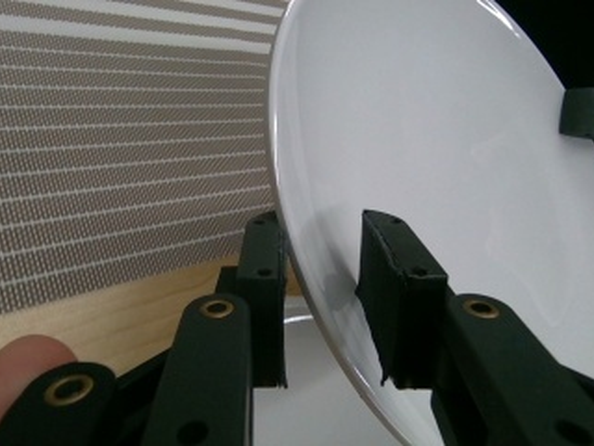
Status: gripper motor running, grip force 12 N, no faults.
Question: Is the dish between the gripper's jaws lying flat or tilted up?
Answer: Tilted up

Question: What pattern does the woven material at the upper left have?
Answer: It has pale stripes running across a greyish-brown weave.

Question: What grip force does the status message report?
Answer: 12 N

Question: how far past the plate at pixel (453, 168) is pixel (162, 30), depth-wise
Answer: 9.5 cm

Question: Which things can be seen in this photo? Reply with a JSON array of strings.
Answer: ["gripper jaws", "white plate", "white dish underneath", "placemat", "wooden surface", "fingertip"]

